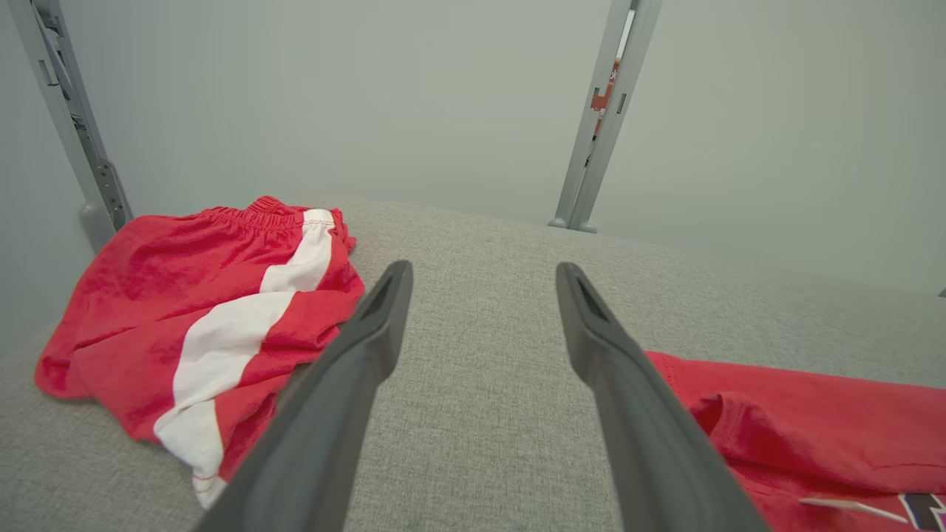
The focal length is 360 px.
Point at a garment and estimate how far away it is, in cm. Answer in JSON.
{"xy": [218, 292], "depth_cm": 21.6}
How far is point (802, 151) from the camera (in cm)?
65.9
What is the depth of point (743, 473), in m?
0.183
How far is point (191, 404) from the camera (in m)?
0.168
